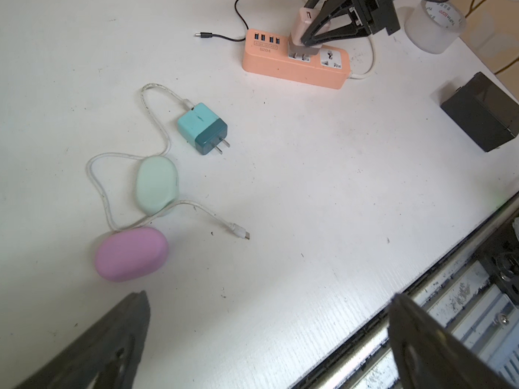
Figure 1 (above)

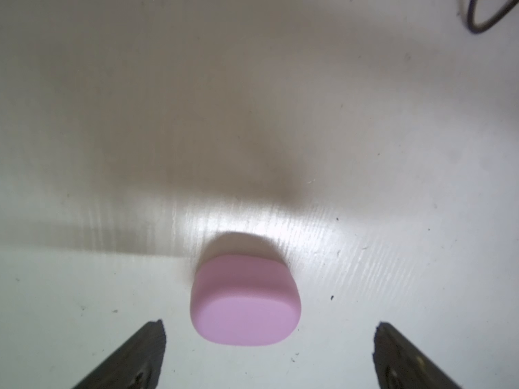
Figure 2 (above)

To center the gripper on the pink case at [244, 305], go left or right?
left

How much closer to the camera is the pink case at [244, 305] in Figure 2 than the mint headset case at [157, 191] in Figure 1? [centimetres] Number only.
14.0

